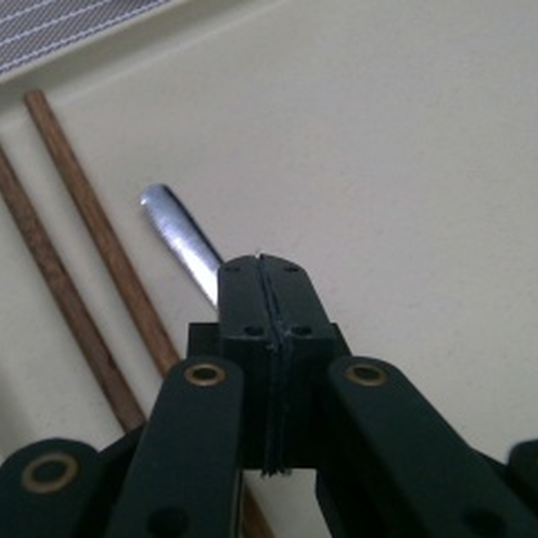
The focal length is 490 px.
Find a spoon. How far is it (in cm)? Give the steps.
Position in the image: (180, 232)
Endpoints: (172, 253), (203, 231)
Apparent size = sqrt((203 - 172)^2 + (253 - 231)^2) = 38 px
True size: about 1.1 cm
Depth = focal length * true size / apparent size = 490 * 1.1 / 38 = 14.2 cm
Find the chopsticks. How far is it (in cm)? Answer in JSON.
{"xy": [45, 247], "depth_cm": 13.9}
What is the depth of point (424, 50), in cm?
17.7
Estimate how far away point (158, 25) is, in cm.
17.4
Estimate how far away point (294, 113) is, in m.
0.164
